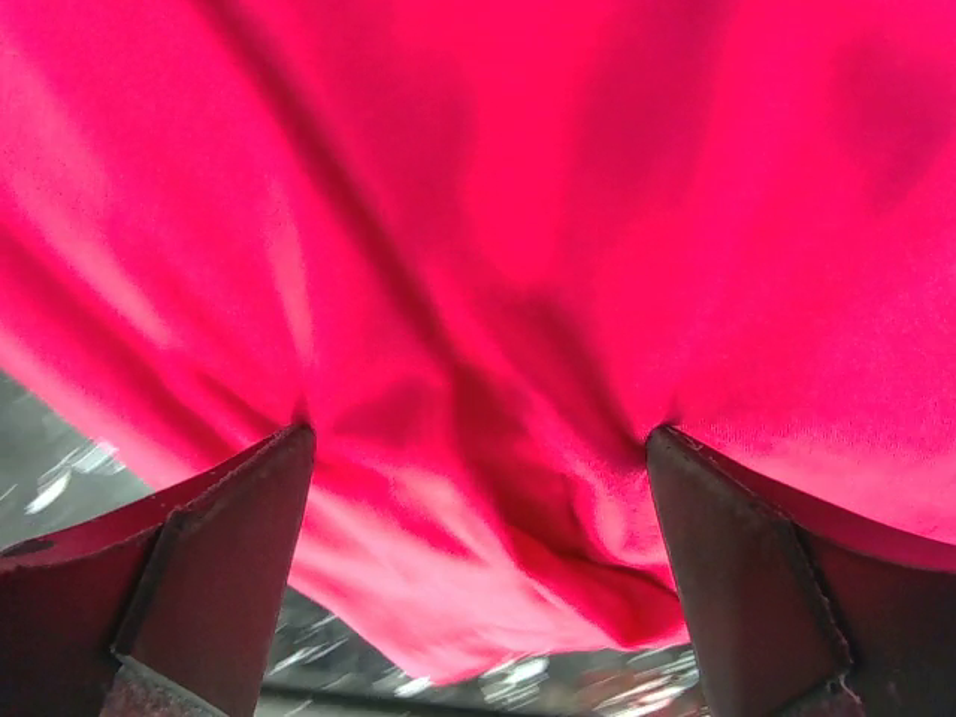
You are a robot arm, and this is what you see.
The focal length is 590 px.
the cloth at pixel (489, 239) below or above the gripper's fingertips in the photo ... Above.
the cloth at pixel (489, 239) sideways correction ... Right by 3 millimetres.
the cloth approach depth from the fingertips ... 11 millimetres.
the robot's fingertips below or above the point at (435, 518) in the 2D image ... Above.
